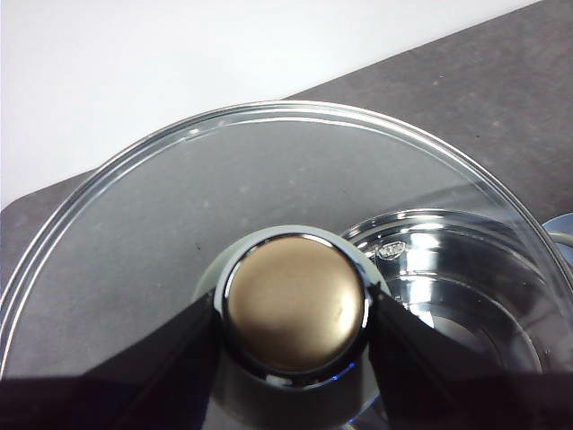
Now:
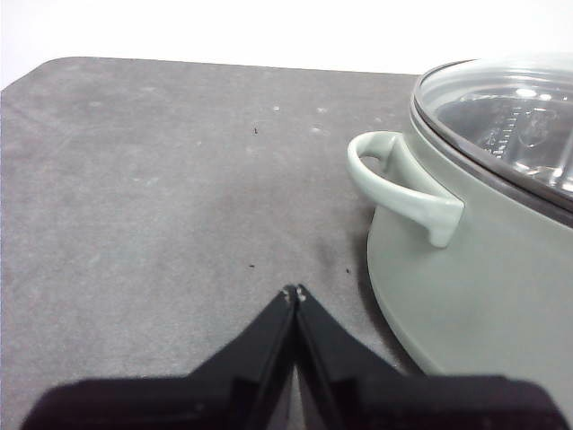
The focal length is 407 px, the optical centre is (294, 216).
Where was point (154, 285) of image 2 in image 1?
out of view
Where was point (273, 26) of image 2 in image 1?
[177, 108]
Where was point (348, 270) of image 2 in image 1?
hidden
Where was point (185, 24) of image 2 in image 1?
[102, 139]
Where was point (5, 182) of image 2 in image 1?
hidden
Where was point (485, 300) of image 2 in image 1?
out of view
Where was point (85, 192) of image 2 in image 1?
hidden
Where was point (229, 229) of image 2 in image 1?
hidden
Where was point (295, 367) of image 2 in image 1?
on the gripper
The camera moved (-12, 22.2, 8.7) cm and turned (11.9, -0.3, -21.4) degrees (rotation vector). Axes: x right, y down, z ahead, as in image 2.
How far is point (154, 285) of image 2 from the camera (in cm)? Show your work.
In image 1: out of view, so can't triangulate
Depth by eye ≈ 28.6 cm
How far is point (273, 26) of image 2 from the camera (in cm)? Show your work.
In image 1: (177, 108)
Lens distortion: small
Without the rotation = (177, 108) rotated by (-11.9, 0.3, 21.4) degrees = (214, 160)
Shift in y = 160 - 26 = 134 px
Pixels from centre = 160 - 216 = -56 px
Depth = (focal length * move down - pixels from centre * move ahead) / shift = (407 * 22.2 - (-56) * 8.7) / 134 = (9035.4 - (-487.2)) / 134 = 9522.6 / 134 = 71.1 cm
